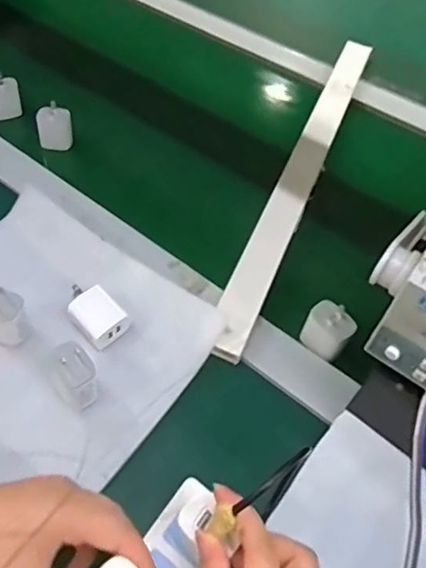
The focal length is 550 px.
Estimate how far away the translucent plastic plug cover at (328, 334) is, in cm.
51.9
